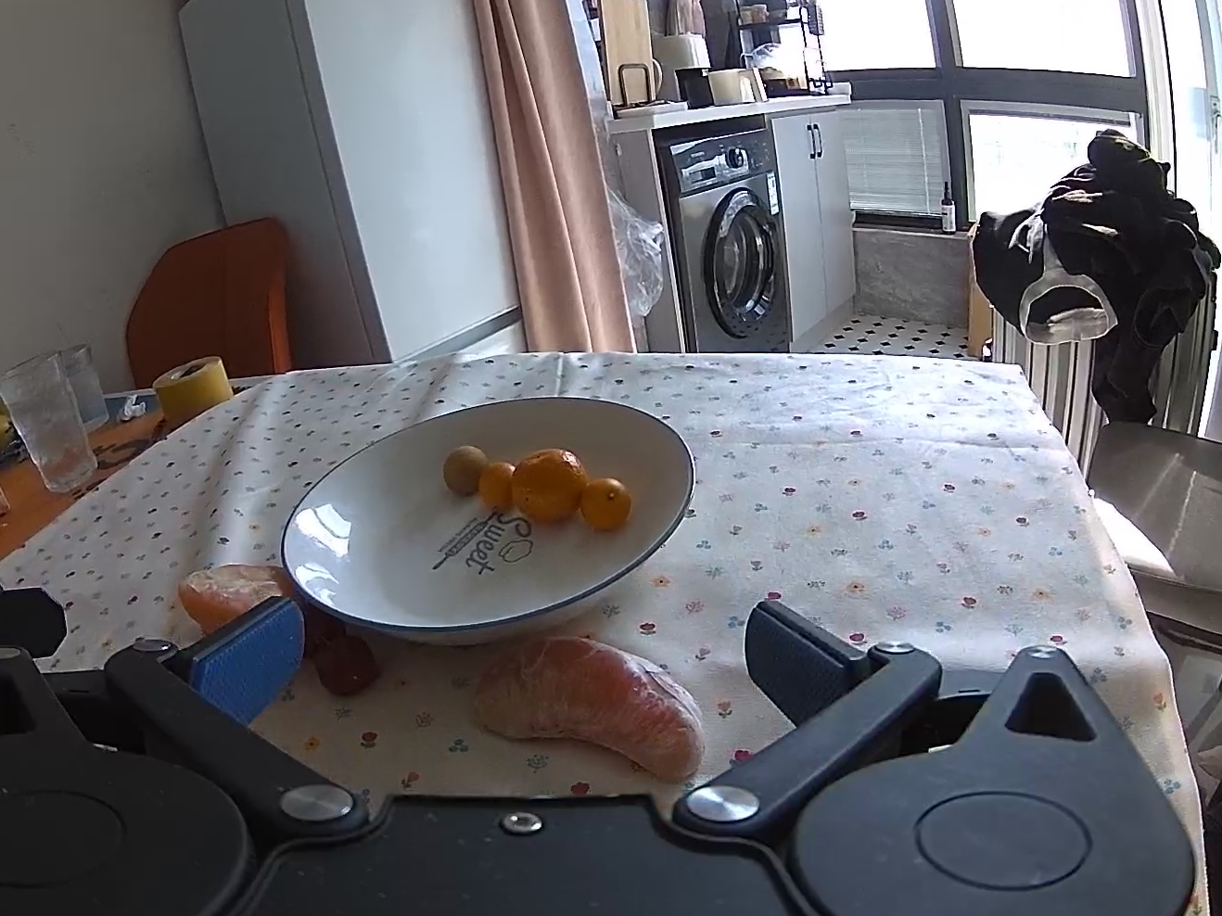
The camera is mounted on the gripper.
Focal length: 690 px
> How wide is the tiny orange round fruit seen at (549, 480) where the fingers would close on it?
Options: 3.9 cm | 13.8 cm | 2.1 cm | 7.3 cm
3.9 cm
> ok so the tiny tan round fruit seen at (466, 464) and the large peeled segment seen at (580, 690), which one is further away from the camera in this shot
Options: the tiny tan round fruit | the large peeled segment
the tiny tan round fruit
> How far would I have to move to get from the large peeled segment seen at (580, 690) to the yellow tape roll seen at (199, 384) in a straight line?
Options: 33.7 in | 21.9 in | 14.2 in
21.9 in
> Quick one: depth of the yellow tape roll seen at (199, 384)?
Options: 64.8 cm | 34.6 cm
64.8 cm
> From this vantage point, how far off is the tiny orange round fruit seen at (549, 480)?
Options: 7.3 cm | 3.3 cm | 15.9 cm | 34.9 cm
34.9 cm
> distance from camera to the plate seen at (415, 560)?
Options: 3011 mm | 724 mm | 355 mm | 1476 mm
355 mm
